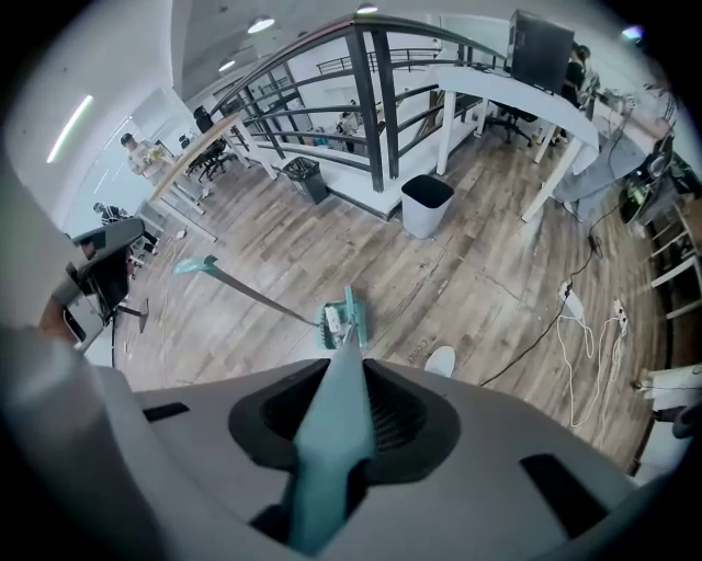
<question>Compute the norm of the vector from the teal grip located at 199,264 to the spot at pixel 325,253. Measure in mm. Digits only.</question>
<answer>816</answer>
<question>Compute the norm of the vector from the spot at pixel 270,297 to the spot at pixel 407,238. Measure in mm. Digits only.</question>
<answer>917</answer>
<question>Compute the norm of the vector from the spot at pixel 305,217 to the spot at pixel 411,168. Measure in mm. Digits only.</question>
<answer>862</answer>
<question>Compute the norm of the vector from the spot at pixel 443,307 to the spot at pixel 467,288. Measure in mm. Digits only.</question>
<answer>170</answer>
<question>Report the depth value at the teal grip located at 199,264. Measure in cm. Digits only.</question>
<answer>21.8</answer>
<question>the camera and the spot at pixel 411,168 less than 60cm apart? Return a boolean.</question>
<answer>false</answer>
